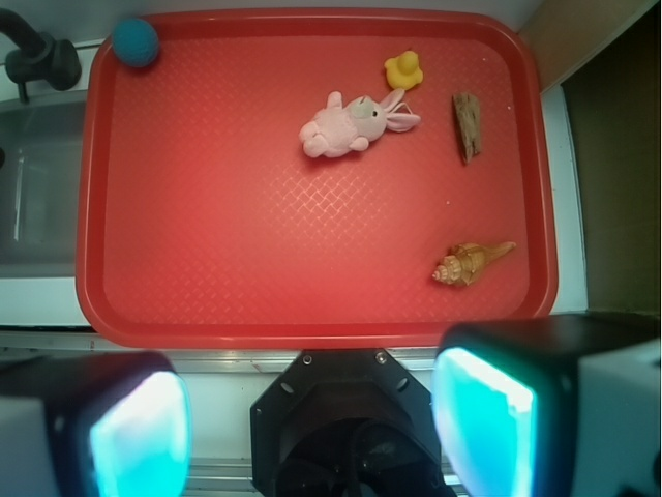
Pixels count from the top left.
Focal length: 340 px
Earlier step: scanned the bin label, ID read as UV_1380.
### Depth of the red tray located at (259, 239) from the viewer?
29.2 cm

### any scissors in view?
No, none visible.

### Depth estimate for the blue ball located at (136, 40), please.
27.8 cm

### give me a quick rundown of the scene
A red tray holds a blue textured ball, a pink plush bunny, a small yellow duck, a piece of wood and a spiral seashell. There's a grey sink with a dark faucet on the left and a brown panel on the right. Black gripper parts with glowing cyan pads show along the bottom.

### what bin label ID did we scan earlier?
UV_1380

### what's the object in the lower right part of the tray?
It's a tan-orange spiral seashell.

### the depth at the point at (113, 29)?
30.1 cm

